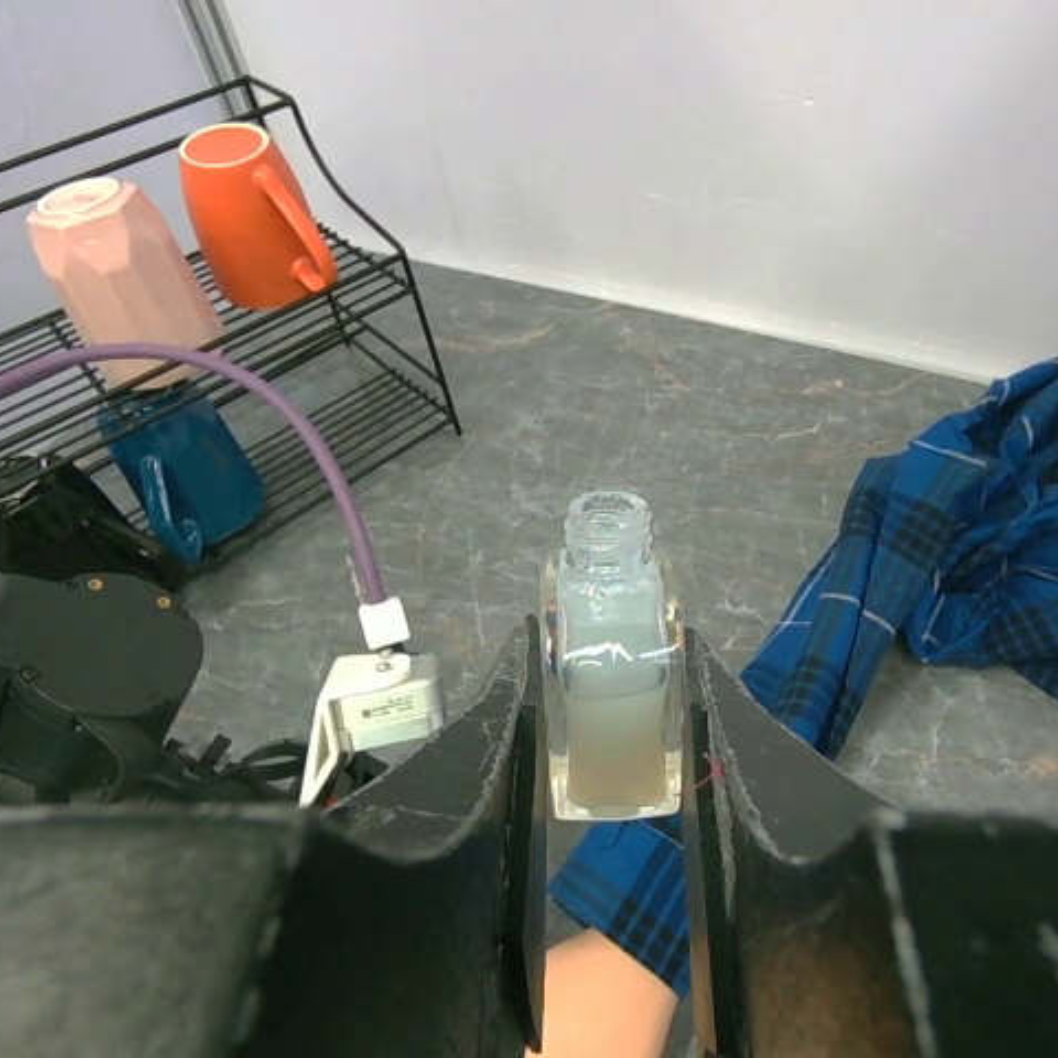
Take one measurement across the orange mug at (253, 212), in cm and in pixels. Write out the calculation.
Actual size: about 7.7 cm
Endpoints: (200, 238), (301, 190)
Size in the image = sqrt((301 - 200)^2 + (238 - 190)^2) = 112 px
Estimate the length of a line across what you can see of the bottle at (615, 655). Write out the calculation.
Actual size: about 2.1 cm
Endpoints: (546, 657), (683, 654)
Size in the image = sqrt((683 - 546)^2 + (657 - 654)^2) = 137 px
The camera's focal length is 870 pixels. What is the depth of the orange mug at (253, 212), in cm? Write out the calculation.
Depth = focal length * actual size / size in the image = 870 * 7.7 / 112 = 59.8 cm
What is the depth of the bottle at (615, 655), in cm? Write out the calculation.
Depth = focal length * actual size / size in the image = 870 * 2.1 / 137 = 13.3 cm
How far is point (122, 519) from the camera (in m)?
0.57
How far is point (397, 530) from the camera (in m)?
0.65
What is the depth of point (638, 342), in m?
0.79
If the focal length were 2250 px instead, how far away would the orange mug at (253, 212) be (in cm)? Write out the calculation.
Depth = focal length * actual size / size in the image = 2250 * 7.7 / 112 = 154.7 cm
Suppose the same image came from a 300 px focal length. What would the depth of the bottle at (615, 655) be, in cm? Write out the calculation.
Depth = focal length * actual size / size in the image = 300 * 2.1 / 137 = 4.6 cm
